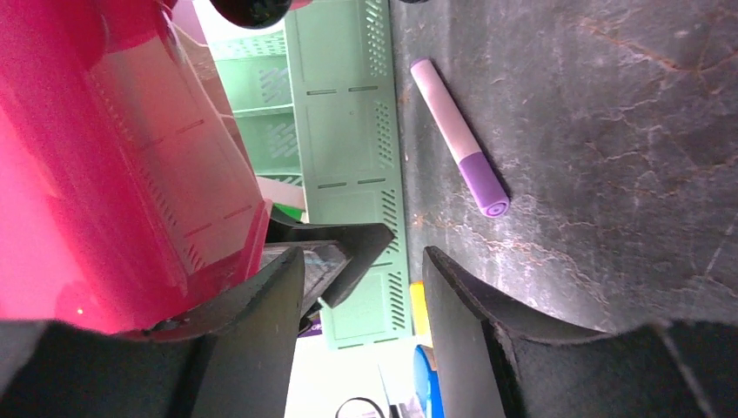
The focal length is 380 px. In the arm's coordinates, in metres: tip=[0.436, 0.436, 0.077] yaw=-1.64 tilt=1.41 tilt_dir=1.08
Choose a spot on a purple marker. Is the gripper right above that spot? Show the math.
Purple marker: at (487, 192)
Going straight down, the gripper lands at: (512, 237)
Error right in the image ≈ -0.012 m
Error up in the image ≈ 0.017 m
Image right, in the arm's axes = (cos(yaw), sin(yaw)) = (cos(-1.64), sin(-1.64)) = (-0.069, -0.998)
Image up, in the arm's axes = (-sin(yaw), cos(yaw)) = (0.998, -0.069)
Move = error right × image right + error up × image up = -0.012 × (-0.069, -0.998) + 0.017 × (0.998, -0.069) = (0.018, 0.011) m
New position = tip + move = (0.436, 0.436) + (0.018, 0.011) = (0.454, 0.447) m
Length of the move = √(0.018² + 0.011²) = 0.021 m
Lined up (within 0.02 m)? 0.021 ≥ 0.02, so no
